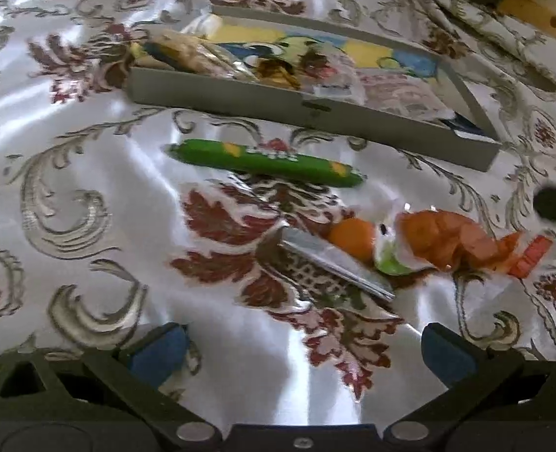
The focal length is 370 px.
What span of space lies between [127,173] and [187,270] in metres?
0.077

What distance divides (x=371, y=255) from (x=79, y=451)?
0.195 metres

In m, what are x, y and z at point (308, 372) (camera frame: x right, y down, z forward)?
(0.013, 0.067, 0.158)

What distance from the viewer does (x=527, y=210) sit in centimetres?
29.5

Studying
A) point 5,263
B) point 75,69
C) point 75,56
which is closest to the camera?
point 5,263

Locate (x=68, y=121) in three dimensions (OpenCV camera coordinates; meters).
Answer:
(-0.164, -0.082, 0.243)

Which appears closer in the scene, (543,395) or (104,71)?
(543,395)

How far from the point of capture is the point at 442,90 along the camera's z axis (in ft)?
1.443

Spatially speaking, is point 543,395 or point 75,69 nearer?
point 543,395

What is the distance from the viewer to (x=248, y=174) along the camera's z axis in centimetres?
26.5

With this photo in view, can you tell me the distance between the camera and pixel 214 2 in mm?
469

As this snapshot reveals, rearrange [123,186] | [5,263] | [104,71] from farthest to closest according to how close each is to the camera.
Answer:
1. [104,71]
2. [123,186]
3. [5,263]

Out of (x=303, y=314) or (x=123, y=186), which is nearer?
(x=303, y=314)

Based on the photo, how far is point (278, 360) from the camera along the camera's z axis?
0.156 meters

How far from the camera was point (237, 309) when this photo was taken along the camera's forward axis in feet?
0.557

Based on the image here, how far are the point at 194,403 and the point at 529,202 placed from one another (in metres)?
0.344

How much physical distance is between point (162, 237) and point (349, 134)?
18.6 cm

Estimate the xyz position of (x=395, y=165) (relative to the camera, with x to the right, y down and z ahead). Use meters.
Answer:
(0.098, -0.051, 0.292)

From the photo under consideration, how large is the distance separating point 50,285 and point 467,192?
30.8cm

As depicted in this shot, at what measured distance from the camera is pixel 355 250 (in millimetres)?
220

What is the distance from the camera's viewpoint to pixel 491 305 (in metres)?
0.214

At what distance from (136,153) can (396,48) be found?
0.418 m

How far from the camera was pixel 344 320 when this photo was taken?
188 millimetres
